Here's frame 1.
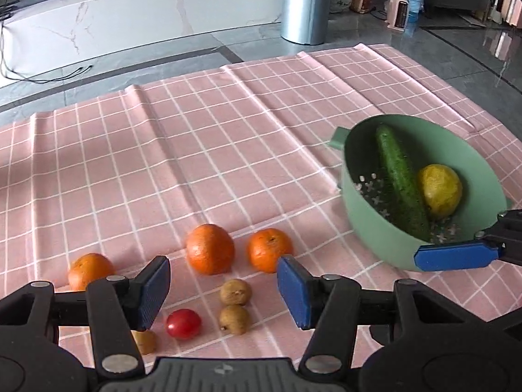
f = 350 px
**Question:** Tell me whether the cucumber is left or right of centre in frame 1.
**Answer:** right

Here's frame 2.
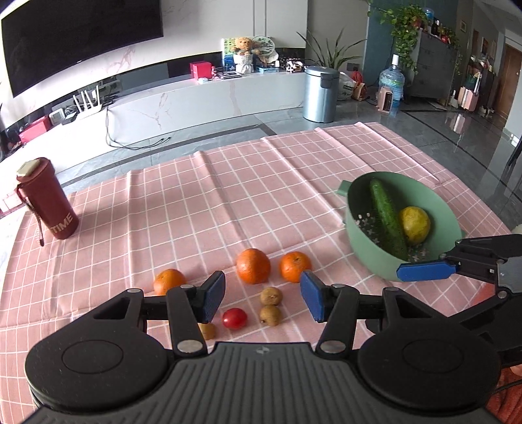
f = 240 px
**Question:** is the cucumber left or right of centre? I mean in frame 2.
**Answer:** right

